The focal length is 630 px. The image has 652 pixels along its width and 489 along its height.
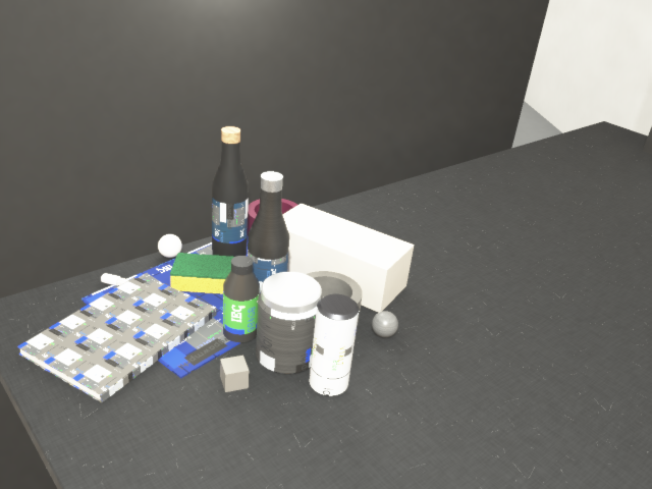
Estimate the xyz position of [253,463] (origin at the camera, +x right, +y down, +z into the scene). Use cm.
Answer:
(-8.5, 25.4, 72.5)

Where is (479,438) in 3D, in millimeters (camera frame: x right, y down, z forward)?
(194, 245, 790)

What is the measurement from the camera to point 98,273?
1.02 meters

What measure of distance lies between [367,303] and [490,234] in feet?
1.29

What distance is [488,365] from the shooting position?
2.999 feet

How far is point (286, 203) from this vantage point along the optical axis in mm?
1191

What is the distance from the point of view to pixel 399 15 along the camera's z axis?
164.7cm

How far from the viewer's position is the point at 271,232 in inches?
34.33

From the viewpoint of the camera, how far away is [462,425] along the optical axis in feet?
2.65

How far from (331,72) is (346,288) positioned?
786 millimetres

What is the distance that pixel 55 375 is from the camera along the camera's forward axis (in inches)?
31.98

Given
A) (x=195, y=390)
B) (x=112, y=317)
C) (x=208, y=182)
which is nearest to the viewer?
(x=195, y=390)

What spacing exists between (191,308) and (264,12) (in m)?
0.75

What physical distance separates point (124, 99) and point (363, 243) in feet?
1.97

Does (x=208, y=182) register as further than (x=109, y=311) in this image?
Yes

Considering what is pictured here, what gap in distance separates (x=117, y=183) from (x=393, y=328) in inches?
28.54

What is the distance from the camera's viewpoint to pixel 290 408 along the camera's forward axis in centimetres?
80.5

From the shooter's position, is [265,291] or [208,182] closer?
[265,291]

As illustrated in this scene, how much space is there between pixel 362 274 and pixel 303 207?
0.19 m

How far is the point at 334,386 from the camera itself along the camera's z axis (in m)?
0.82

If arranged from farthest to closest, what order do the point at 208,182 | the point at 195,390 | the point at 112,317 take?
the point at 208,182
the point at 112,317
the point at 195,390

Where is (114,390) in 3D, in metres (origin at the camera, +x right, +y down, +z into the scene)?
(-0.269, 0.186, 0.794)
